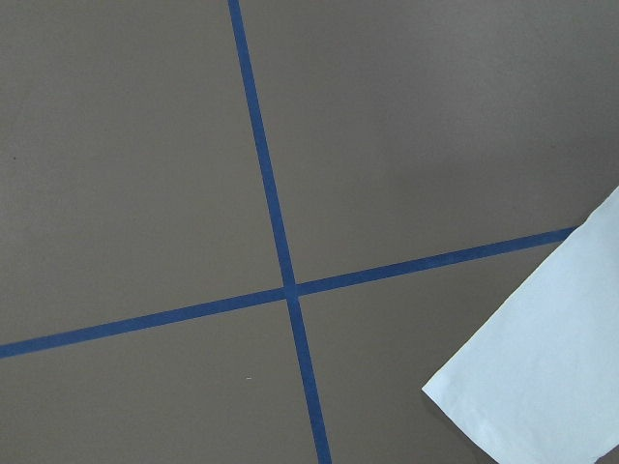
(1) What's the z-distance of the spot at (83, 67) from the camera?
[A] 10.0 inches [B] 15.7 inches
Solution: B
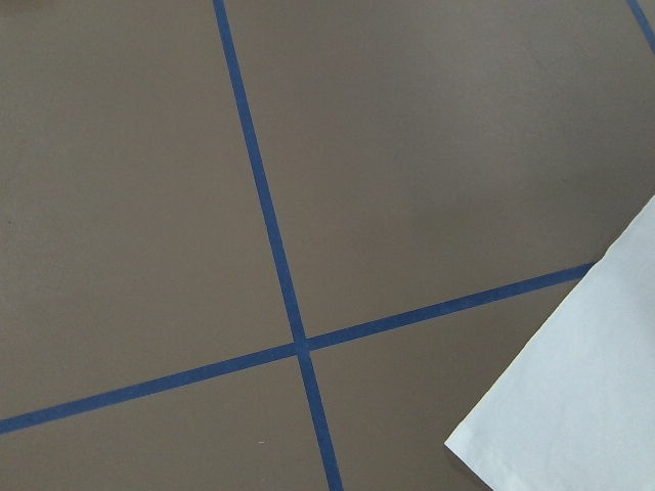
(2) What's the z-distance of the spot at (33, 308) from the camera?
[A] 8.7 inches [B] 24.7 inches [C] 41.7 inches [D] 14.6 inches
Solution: D
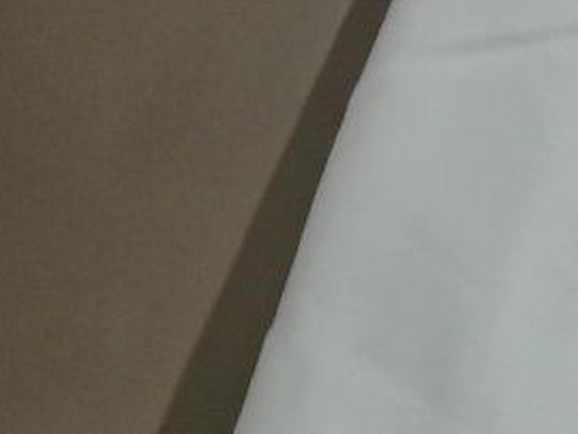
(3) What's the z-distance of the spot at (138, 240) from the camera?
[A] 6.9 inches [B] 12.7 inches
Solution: A
